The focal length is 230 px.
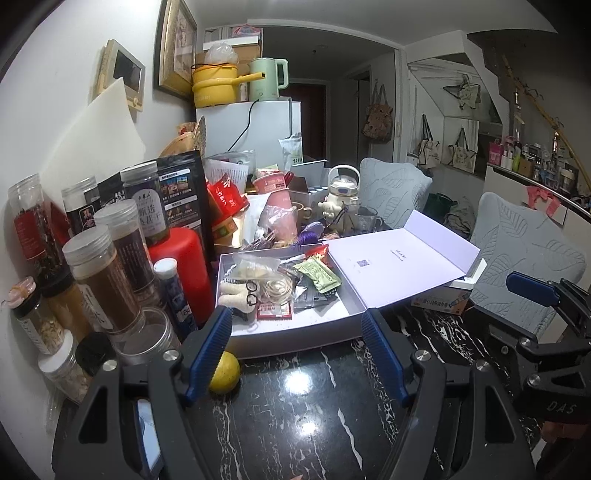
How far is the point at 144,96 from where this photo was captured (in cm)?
47.7

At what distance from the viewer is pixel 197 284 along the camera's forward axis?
33.6 centimetres

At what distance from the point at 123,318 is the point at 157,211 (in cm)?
16.0

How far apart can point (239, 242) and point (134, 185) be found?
276 millimetres

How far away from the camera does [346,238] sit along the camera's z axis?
50.2 cm

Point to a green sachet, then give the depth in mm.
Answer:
(320, 275), 400 mm

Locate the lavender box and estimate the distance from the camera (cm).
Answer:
[296, 334], 29.7 cm

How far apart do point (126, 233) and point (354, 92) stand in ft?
11.731

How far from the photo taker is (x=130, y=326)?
189 millimetres

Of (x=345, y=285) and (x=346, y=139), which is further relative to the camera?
(x=346, y=139)

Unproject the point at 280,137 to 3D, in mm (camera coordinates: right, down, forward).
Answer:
(-67, -549, 1015)

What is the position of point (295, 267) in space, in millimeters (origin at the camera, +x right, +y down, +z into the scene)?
(3, 31, 407)

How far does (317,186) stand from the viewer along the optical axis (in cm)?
82.2

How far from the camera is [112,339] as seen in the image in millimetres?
176

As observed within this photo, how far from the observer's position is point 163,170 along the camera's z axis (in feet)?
1.121

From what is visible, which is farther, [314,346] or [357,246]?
[357,246]

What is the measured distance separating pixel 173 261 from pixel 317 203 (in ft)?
1.764

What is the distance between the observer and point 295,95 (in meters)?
3.263
